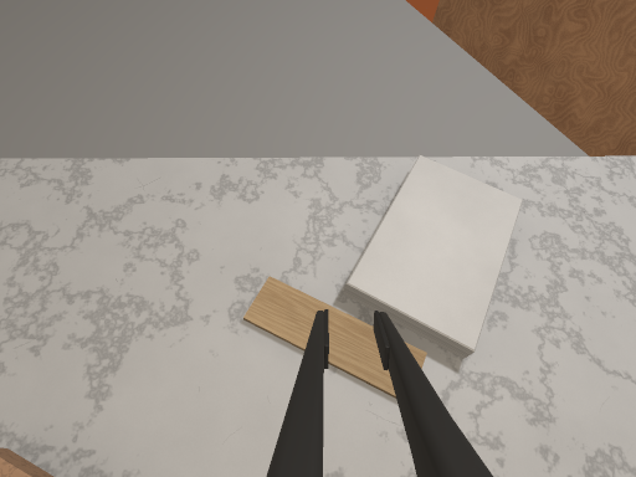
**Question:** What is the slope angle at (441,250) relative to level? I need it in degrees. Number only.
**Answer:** 0

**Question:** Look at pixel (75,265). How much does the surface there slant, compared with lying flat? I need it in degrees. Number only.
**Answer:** 0

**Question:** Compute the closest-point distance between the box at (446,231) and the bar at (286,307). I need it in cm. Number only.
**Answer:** 0.9

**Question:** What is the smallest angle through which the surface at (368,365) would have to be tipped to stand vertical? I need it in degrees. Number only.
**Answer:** 90

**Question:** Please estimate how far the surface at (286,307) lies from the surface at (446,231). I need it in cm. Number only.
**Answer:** 11.3

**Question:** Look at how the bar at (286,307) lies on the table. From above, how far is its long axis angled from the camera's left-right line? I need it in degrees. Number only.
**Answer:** 26

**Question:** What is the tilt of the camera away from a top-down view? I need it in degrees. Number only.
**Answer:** 32

